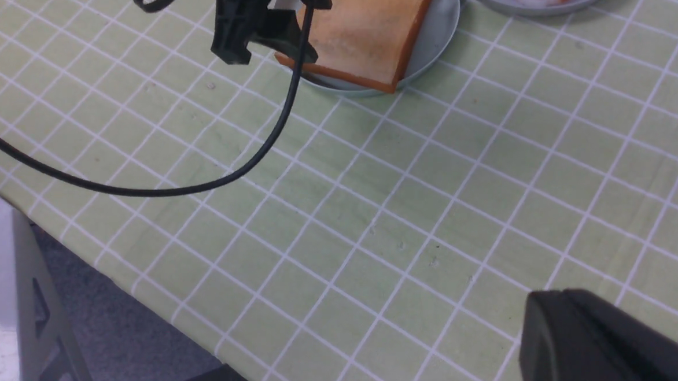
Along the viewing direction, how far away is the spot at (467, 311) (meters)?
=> 0.398 m
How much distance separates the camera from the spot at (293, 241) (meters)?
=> 0.448 m
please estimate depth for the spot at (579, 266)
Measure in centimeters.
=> 39.8 cm
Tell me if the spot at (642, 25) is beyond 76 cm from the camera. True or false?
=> false
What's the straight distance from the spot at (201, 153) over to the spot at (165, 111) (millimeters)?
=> 68 mm
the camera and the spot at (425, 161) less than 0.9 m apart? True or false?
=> true
